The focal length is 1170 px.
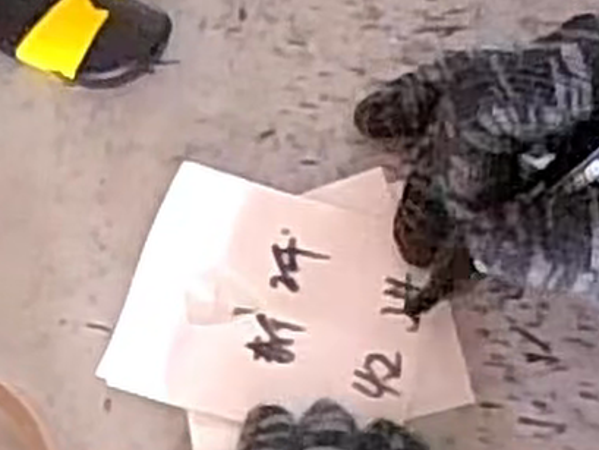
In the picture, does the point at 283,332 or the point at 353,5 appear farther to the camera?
the point at 353,5

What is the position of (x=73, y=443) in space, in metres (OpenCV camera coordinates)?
(-0.074, 0.071, 0.378)

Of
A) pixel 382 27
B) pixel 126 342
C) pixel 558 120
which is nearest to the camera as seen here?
pixel 558 120

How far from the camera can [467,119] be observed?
0.333 metres

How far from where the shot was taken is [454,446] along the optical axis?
0.382 metres

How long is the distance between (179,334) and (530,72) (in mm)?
138

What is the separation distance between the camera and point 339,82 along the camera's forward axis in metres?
0.416

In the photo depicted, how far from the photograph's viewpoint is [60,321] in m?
0.390

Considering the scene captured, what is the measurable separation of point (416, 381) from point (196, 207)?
9.1cm

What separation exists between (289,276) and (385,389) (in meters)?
0.048

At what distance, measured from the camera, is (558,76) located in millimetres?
331

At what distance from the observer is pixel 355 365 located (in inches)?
15.25

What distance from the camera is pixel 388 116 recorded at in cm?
40.3

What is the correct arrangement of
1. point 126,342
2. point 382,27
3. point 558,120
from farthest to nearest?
1. point 382,27
2. point 126,342
3. point 558,120

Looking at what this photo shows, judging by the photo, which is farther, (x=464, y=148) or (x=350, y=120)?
(x=350, y=120)

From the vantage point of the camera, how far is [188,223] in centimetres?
38.7

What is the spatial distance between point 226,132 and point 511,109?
117mm

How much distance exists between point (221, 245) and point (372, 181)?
0.056 m

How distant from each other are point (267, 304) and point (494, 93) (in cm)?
10.7

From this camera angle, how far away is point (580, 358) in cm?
39.1

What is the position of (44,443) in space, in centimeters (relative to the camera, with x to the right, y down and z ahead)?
(-8.1, 6.9, 36.7)

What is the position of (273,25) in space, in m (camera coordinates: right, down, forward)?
(-0.010, -0.072, 0.423)

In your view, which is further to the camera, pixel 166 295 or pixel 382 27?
pixel 382 27
